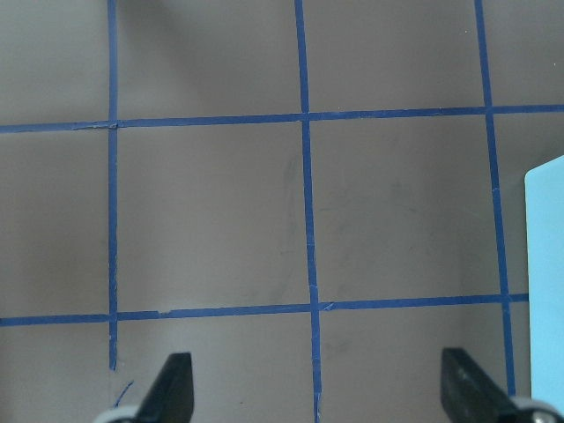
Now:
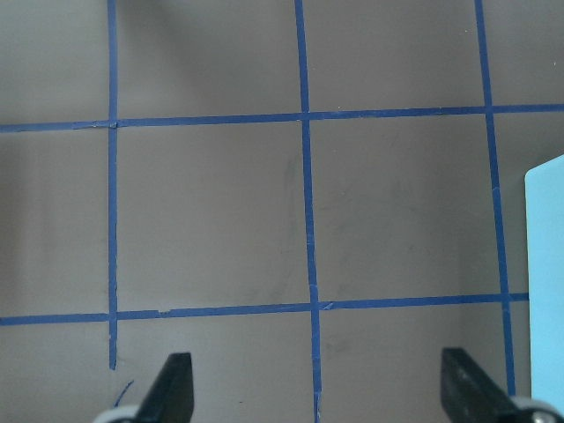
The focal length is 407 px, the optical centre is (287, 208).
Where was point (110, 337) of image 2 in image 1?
[110, 337]
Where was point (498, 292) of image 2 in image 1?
[498, 293]
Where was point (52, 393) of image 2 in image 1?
[52, 394]
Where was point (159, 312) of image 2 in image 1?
[159, 313]
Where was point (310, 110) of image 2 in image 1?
[310, 111]
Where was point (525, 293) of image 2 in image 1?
[525, 294]
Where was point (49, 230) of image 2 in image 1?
[49, 231]
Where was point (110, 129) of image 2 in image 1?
[110, 129]
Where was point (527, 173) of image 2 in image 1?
[527, 173]
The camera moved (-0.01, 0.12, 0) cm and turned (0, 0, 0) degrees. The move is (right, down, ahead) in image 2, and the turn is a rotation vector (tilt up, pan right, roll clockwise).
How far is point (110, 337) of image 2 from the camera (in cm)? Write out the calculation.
Match in image 1: (110, 337)
Lens distortion: small
Corrected for the turn = (110, 337) rotated by (0, 0, 0) degrees = (110, 337)
Disparity in x = 110 - 110 = 0 px, too small to triangulate
Depth by eye ≈ 49.7 cm
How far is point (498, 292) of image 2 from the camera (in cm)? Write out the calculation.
Match in image 1: (498, 293)
Lens distortion: small
Corrected for the turn = (498, 293) rotated by (0, 0, 0) degrees = (498, 293)
Disparity in y = 293 - 292 = 1 px, too small to triangulate
Depth by eye ≈ 51.0 cm
